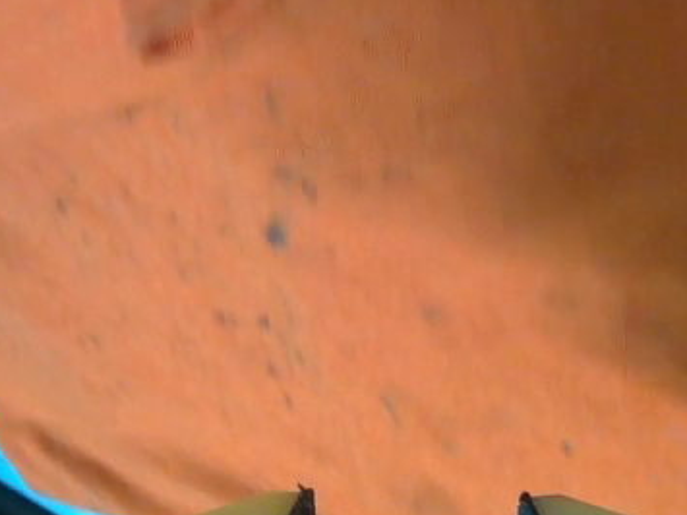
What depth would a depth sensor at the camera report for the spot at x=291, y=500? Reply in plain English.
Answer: From the viewpoint of this photo, the spot at x=291, y=500 is 0.087 meters away.
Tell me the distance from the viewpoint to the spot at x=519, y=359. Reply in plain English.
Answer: The spot at x=519, y=359 lies at roughly 0.122 meters from the camera.
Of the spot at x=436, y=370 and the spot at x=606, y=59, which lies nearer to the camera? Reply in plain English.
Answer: Between the spot at x=436, y=370 and the spot at x=606, y=59, the one more in the foreground is the spot at x=606, y=59.
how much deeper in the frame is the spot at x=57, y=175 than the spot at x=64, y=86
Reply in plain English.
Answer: Along the optical axis, the spot at x=57, y=175 is offset behind the spot at x=64, y=86 by 0.031 meters.
